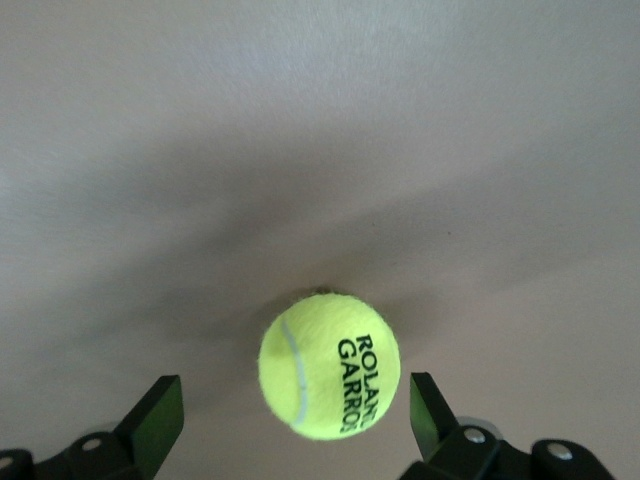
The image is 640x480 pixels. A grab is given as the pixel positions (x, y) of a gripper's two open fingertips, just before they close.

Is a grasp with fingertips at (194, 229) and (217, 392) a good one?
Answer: No

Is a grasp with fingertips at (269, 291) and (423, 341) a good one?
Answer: No

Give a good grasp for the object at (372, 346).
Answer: [[239, 362], [415, 355]]

